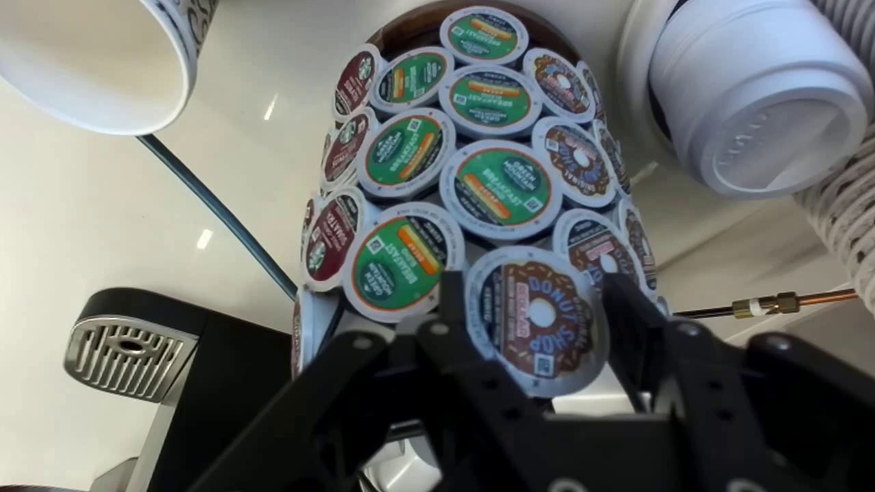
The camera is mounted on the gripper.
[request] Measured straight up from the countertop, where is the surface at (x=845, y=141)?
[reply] 4.7 in
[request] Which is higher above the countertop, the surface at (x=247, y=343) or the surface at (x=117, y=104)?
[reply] The surface at (x=117, y=104)
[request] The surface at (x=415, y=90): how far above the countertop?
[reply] 3.8 in
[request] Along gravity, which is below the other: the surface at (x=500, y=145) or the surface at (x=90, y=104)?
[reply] The surface at (x=90, y=104)
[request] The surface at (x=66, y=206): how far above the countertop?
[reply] 0.0 in
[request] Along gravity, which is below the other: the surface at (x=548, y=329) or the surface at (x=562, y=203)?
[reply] The surface at (x=562, y=203)
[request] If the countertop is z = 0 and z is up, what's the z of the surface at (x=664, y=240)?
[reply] 0.0 in
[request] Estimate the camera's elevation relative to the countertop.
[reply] 13.2 in
